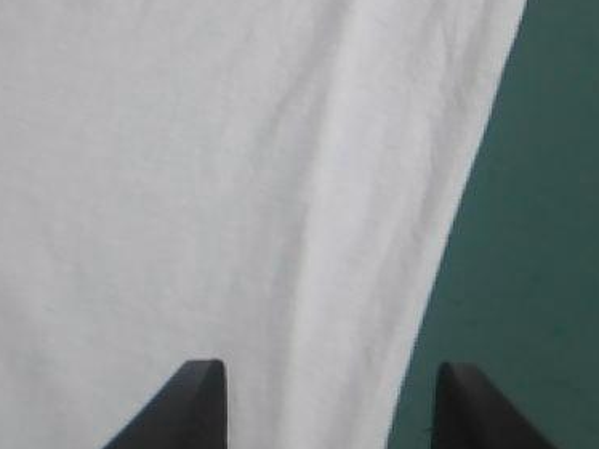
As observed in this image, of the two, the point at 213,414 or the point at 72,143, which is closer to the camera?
the point at 213,414

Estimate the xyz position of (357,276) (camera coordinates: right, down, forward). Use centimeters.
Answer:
(2.6, 2.3, 34.6)

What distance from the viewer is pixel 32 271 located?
0.362 meters

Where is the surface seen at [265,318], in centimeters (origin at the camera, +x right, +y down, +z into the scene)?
(-1.5, 4.1, 34.4)

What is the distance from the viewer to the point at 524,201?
360 millimetres

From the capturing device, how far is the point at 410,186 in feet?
1.189

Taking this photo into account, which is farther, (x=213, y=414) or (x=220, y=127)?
(x=220, y=127)

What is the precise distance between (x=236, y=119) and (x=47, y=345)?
13.4 centimetres

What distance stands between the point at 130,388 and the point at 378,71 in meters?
0.188

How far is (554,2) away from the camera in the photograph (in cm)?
39.8

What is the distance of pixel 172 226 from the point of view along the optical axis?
1.194 feet

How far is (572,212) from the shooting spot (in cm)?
35.7

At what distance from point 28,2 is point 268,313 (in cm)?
21.6

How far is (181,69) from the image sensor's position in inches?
15.59

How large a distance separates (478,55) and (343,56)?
0.067m

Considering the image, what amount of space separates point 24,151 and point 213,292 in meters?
0.120

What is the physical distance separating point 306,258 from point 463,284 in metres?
0.070

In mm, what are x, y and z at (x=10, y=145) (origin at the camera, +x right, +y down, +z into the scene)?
(-140, -39, 388)

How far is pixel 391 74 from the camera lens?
38.6 centimetres

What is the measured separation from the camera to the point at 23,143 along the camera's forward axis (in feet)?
1.274
